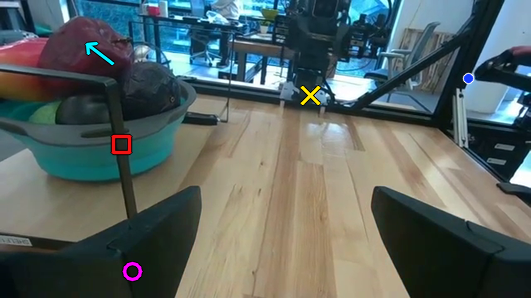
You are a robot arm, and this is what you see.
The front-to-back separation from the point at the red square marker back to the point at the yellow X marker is 21.2 inches.
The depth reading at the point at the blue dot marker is 25.2 inches.
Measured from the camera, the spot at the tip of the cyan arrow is 9.2 inches away.
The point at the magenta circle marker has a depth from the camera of 2.4 inches.
